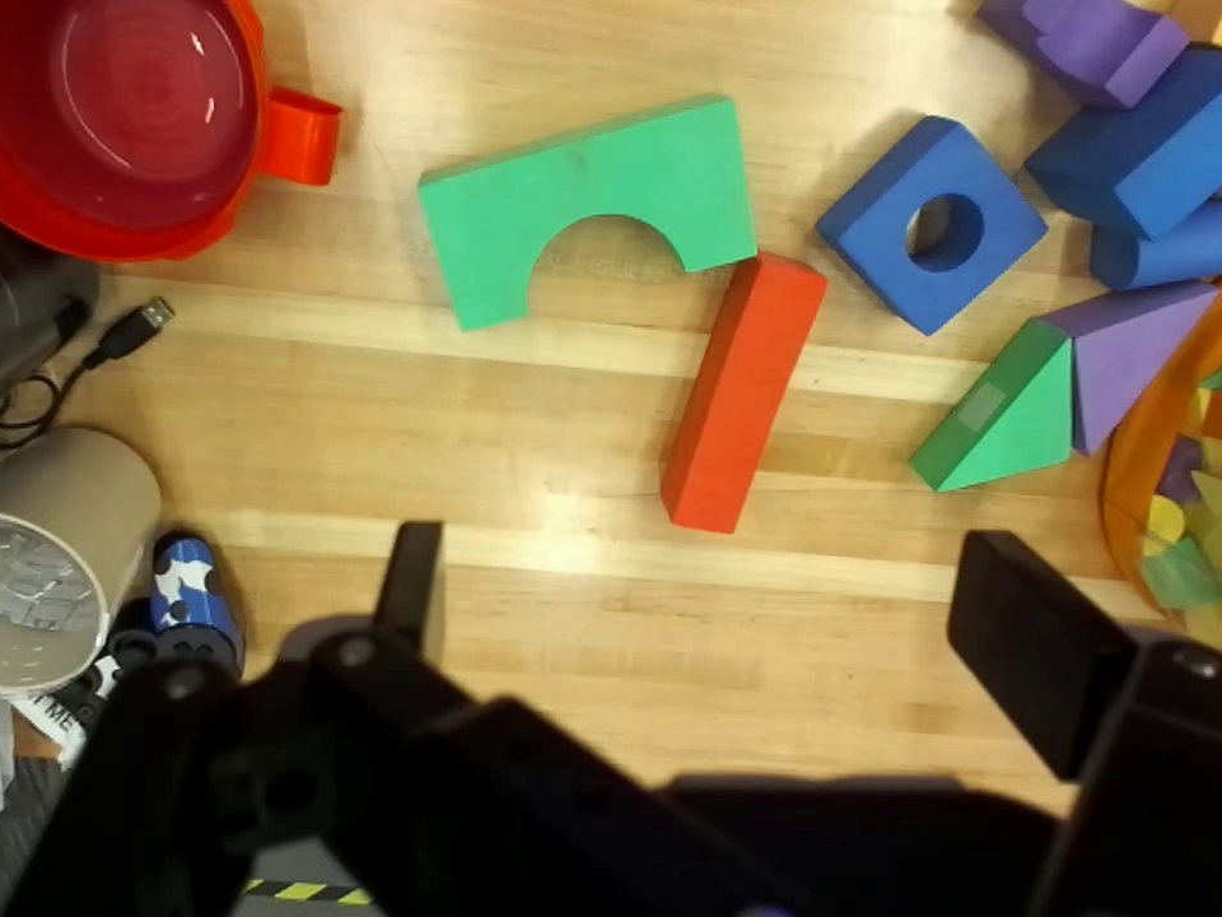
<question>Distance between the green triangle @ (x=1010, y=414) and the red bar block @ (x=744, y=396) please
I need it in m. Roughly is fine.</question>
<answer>It comes to 0.15 m.</answer>
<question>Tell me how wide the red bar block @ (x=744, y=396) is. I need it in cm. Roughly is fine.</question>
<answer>5 cm, roughly.</answer>
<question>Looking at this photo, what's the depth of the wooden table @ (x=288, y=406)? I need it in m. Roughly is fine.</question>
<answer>Depth: 0.51 m.</answer>
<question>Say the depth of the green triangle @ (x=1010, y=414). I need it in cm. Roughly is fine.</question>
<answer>About 50 cm.</answer>
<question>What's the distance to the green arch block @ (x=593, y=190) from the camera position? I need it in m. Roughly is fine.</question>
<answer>Around 0.44 m.</answer>
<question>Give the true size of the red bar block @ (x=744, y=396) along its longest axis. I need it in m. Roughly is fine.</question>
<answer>It comes to about 0.15 m.</answer>
